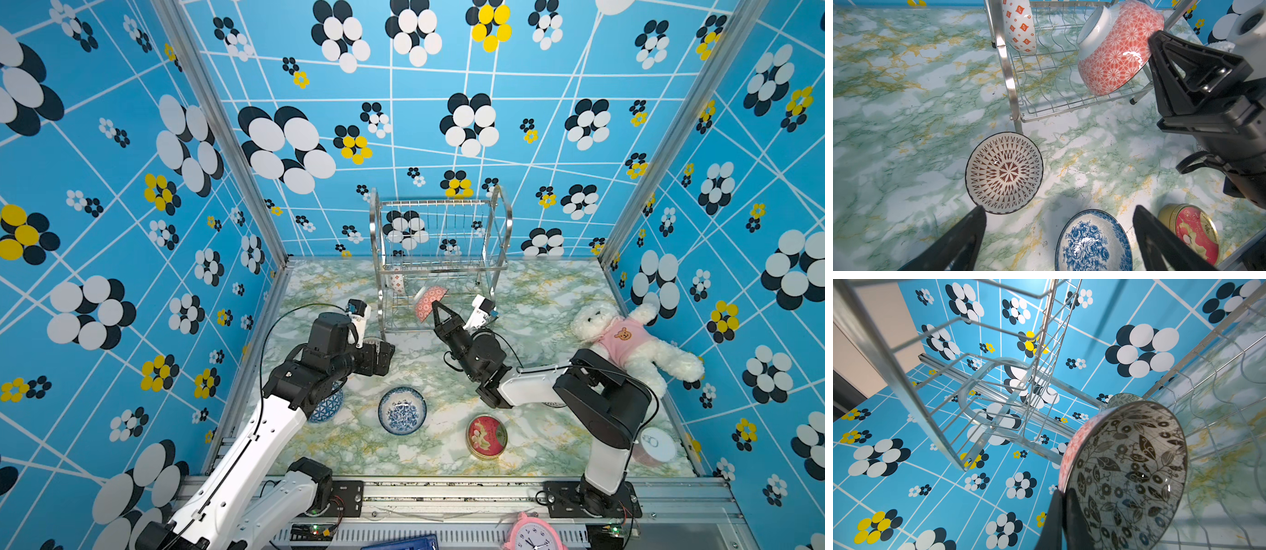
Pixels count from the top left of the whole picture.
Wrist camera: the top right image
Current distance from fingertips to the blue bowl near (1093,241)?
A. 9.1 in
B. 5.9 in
A. 9.1 in
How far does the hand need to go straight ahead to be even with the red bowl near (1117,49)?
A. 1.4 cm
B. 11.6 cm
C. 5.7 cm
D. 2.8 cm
B. 11.6 cm
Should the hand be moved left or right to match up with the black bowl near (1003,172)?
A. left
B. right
A. left
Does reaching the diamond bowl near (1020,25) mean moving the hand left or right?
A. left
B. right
A. left
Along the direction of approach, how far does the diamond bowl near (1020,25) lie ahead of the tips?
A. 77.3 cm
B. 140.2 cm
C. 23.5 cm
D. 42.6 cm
C. 23.5 cm
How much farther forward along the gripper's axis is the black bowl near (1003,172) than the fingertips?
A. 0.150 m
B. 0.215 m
A. 0.150 m
